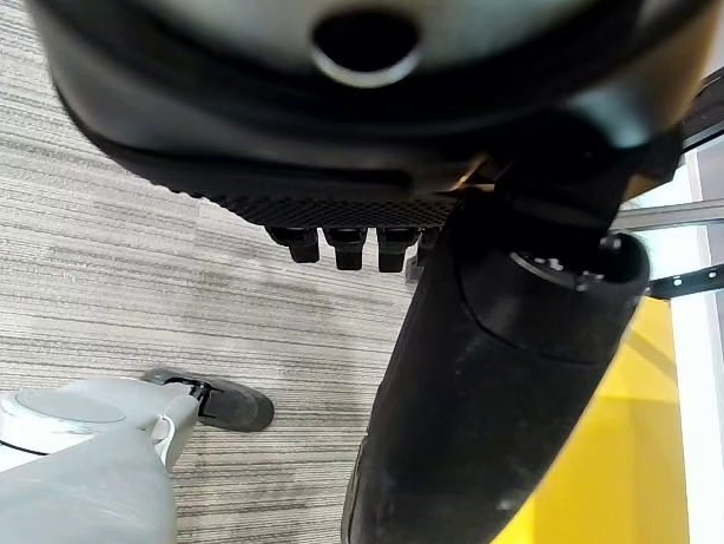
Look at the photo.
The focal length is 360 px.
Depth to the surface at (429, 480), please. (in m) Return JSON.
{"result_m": 0.09}
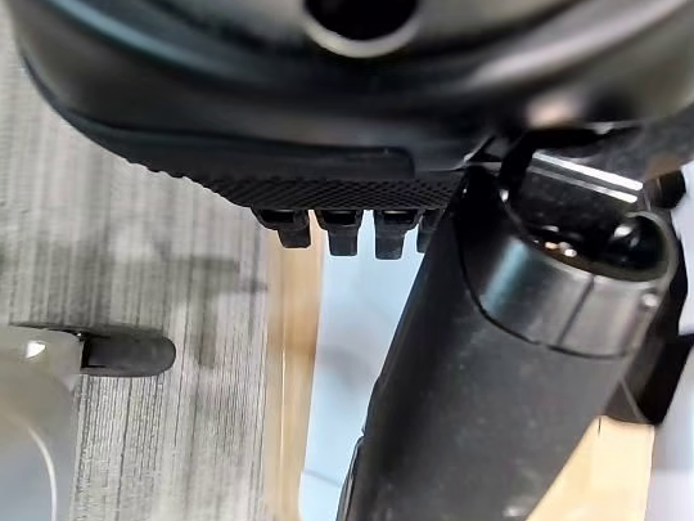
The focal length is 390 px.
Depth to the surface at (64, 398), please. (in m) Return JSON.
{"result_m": 0.27}
